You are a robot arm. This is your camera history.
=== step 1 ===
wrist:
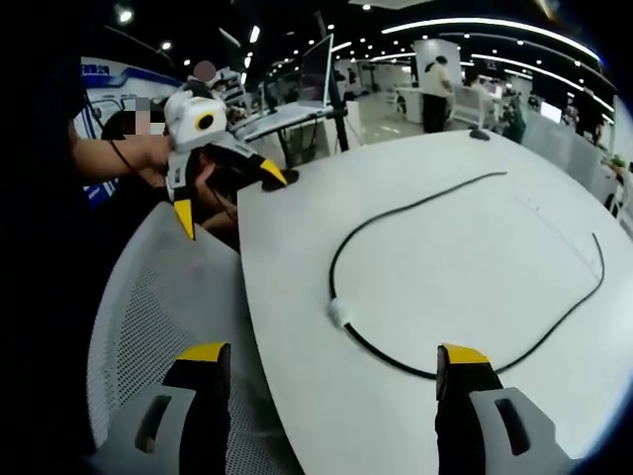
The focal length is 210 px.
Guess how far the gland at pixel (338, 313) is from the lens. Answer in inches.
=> 9.1
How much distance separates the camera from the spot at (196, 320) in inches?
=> 8.3
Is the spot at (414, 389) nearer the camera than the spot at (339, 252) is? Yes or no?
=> Yes.
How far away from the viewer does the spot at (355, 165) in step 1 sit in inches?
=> 20.5
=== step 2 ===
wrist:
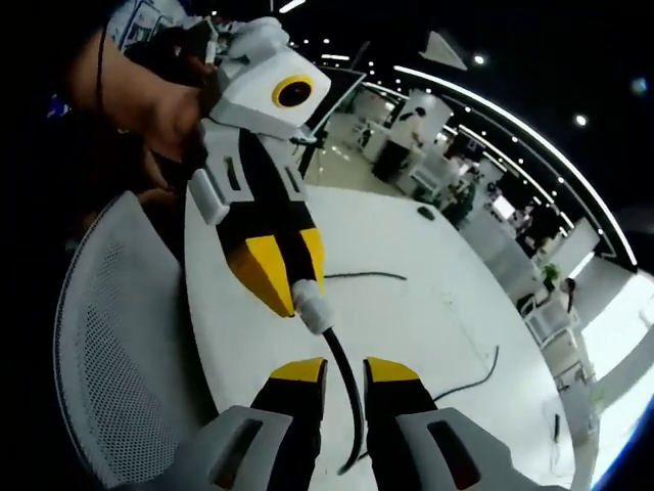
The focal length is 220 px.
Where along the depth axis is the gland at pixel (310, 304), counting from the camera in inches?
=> 4.6
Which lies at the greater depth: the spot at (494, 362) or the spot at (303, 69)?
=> spot at (494, 362)
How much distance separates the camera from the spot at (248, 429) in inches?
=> 1.8
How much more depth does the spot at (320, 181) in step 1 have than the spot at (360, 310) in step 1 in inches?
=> 9.8
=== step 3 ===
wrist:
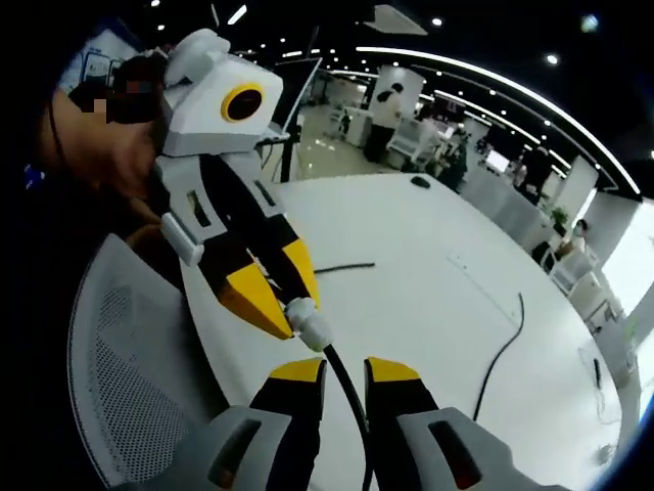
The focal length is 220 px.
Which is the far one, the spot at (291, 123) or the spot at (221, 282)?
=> spot at (291, 123)
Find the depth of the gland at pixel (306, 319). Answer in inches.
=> 4.4
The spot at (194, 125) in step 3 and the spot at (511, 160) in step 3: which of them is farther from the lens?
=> spot at (511, 160) in step 3
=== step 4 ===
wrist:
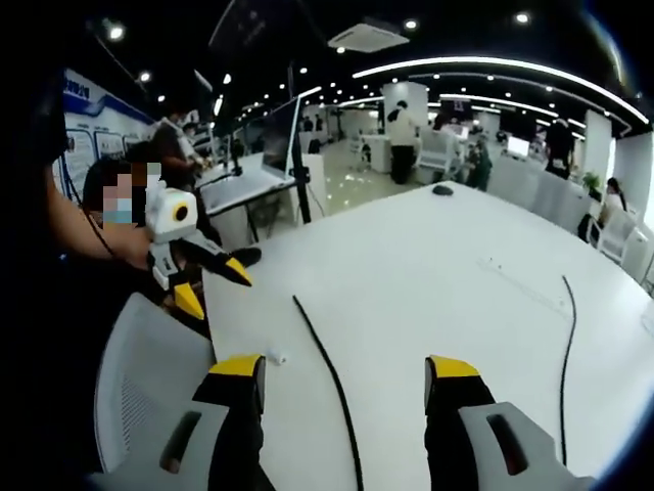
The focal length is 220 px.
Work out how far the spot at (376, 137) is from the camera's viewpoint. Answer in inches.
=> 140.7
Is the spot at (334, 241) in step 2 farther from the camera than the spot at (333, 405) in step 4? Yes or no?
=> Yes.
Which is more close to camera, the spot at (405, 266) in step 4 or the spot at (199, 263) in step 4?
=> spot at (199, 263) in step 4
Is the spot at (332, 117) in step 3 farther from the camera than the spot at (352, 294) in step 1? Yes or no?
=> Yes.
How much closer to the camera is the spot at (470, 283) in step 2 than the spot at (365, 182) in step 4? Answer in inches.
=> 114.9
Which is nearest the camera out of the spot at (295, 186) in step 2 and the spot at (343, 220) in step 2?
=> spot at (295, 186) in step 2
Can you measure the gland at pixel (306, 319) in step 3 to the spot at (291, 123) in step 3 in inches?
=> 27.4
